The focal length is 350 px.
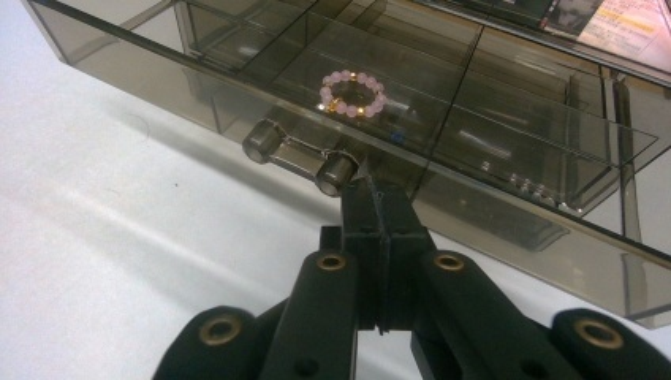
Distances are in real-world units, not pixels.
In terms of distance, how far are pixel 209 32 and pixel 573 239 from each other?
19.0 cm

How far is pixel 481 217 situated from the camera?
0.099 m

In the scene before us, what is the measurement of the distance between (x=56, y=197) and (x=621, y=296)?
242mm

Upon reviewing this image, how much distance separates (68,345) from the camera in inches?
5.50

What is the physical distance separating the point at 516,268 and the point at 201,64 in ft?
0.383

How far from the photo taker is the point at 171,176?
0.194 meters

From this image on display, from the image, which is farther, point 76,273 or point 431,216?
point 76,273

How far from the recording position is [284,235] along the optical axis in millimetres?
182

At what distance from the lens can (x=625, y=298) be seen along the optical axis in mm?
96

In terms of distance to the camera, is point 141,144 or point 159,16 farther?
point 141,144

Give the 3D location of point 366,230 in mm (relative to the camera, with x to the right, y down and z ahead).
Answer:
(7, 9, 79)

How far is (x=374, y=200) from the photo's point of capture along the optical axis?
90mm

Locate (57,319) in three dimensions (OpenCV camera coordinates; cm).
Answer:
(-11.8, 5.5, 14.5)

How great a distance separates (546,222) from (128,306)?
6.49 inches

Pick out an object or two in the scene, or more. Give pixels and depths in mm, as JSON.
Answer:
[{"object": "drawer handle", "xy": [301, 155], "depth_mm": 106}]

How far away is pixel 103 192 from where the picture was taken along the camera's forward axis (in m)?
0.183

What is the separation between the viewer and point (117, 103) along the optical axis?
22.3 cm

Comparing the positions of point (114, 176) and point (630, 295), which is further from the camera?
point (114, 176)
